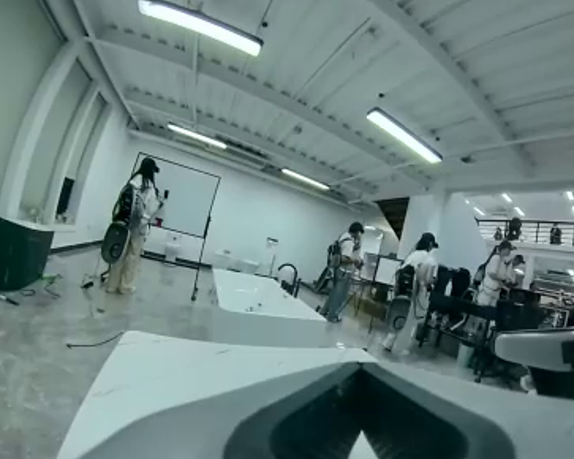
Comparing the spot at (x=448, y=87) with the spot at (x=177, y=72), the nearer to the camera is the spot at (x=448, y=87).
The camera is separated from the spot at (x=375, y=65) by 6.5 feet.
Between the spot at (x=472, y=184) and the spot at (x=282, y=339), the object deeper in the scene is the spot at (x=472, y=184).
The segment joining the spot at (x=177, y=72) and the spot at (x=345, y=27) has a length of 8.2 feet.
